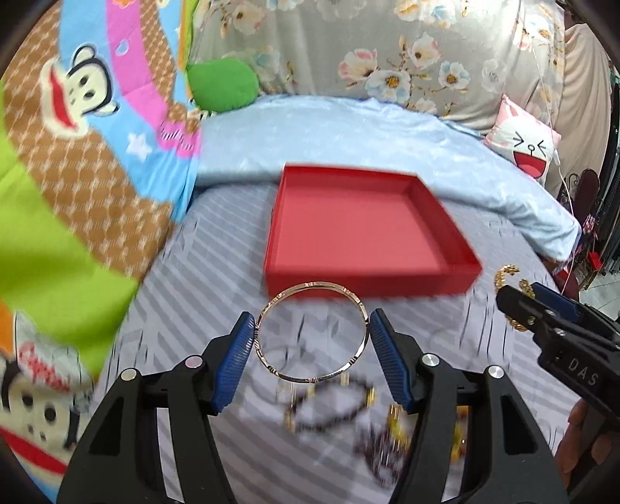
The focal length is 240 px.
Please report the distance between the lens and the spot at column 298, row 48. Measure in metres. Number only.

0.752

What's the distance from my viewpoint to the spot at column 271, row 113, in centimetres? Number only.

72.2

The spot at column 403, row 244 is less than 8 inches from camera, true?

No

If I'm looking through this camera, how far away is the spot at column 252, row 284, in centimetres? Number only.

25.6

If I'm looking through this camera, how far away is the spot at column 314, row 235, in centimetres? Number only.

31.9

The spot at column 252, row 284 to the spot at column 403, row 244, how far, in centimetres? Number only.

20.8

